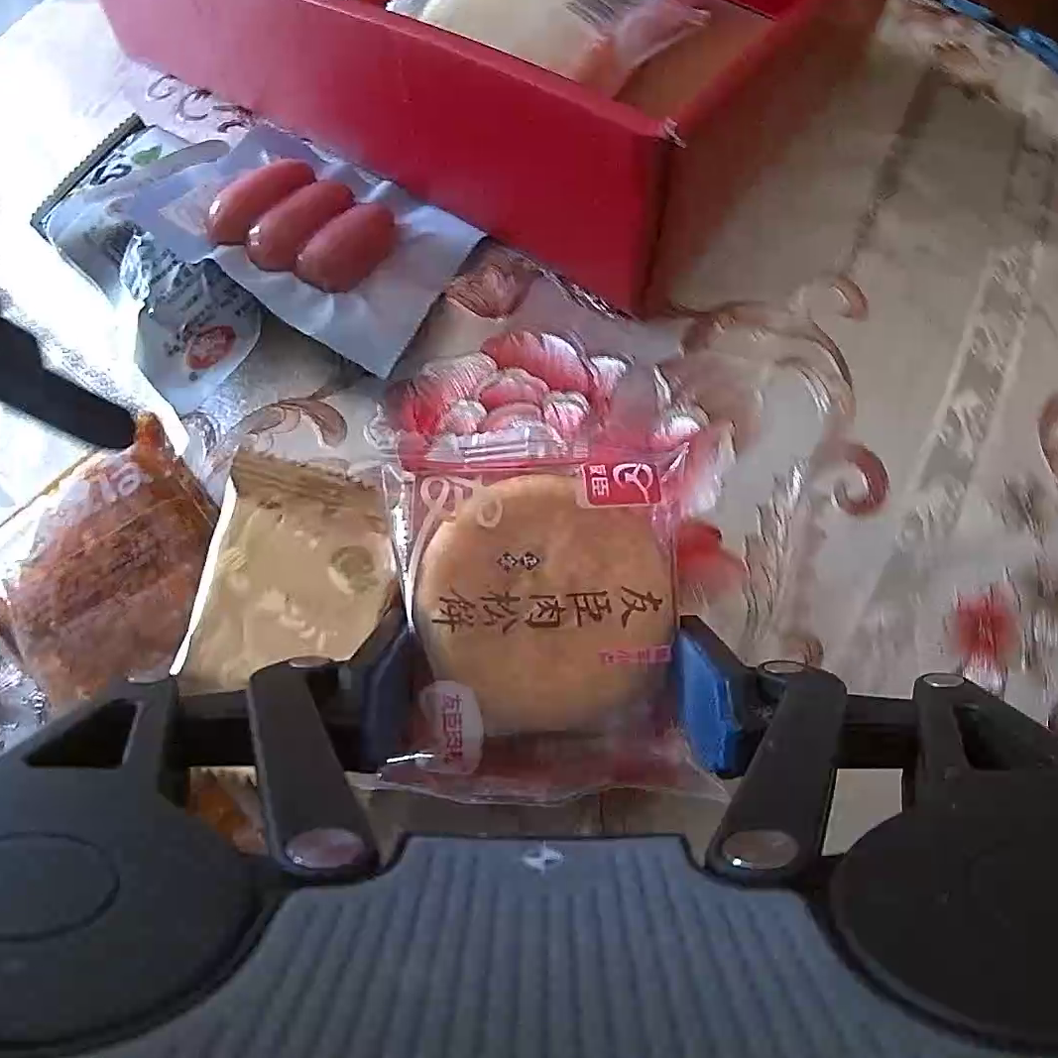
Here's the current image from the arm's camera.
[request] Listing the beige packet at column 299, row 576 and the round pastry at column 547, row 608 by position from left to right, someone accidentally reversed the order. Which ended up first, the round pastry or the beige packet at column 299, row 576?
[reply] The round pastry
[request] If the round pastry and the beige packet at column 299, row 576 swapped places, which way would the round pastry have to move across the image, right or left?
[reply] Left
